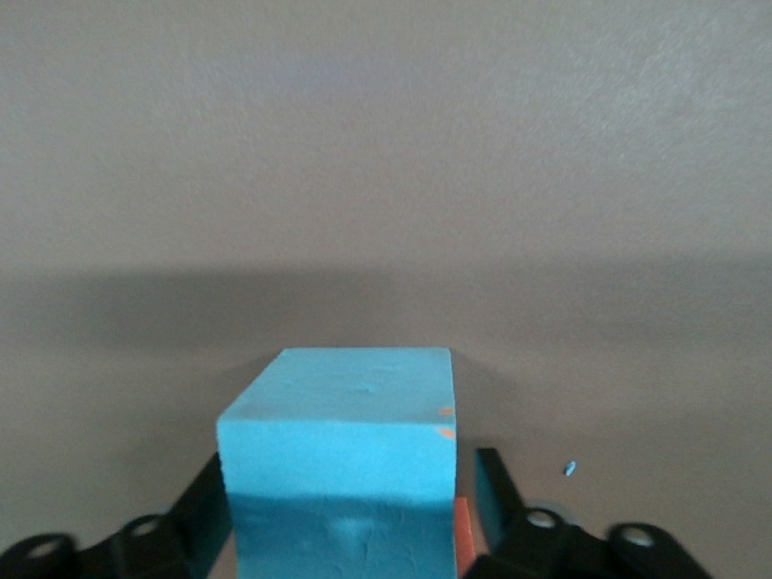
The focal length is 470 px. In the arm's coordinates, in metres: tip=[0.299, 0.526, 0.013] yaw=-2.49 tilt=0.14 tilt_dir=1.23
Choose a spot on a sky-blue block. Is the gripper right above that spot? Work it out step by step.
Sky-blue block: pixel (343, 471)
Spot straight below the gripper: (358, 461)
Error right in the image: about 0.004 m
Error up in the image: about 0.022 m (measured in the arm's xy plane; from this camera angle, the point appears below the landing spot)
Image right, in the arm's axes = (cos(yaw), sin(yaw)) = (cos(-2.49), sin(-2.49)) = (-0.795, -0.606)
Image up, in the arm's axes = (-sin(yaw), cos(yaw)) = (0.606, -0.795)
Move = error right * image right + error up * image up = 0.004 * (-0.795, -0.606) + 0.022 * (0.606, -0.795) = (0.010, -0.020) m
New position = tip + move = (0.299, 0.526) + (0.010, -0.020) = (0.309, 0.506) m
Length of the move = sqrt(0.010^2 + (-0.020)^2) = 0.022 m
Lined up (within 0.02 m)? 0.022 >= 0.02, so no
